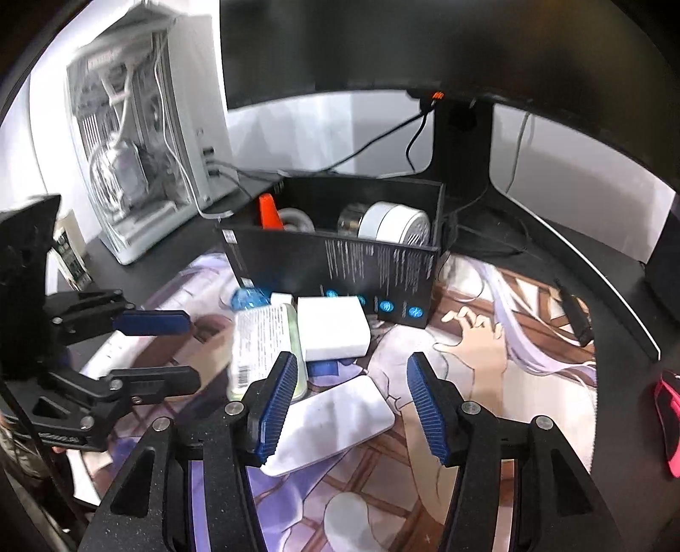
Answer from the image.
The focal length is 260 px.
Question: Find a flat white case. Give the pixel, then the depth in mm. Write "not visible" for anything that's not in the picture.
Answer: column 332, row 423, 141 millimetres

Question: For point column 357, row 327 and point column 303, row 163, which is farther from the camera?
Answer: Point column 303, row 163

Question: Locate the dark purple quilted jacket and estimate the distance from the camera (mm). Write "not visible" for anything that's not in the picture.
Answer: not visible

Question: Depth reading at point column 488, row 281? I need it in mm. No need to be exact.
Answer: 228 millimetres

Question: At which pixel can you see the black box, and how far away, in mm? Write "not visible" for anything that's not in the picture.
Answer: column 340, row 263, 175 millimetres

Question: How distant is the white square charger at column 332, row 325 from point column 392, row 232? I need it in mm. No need to be exact. Write "not visible" for anything that's not in the picture.
Answer: 86 millimetres

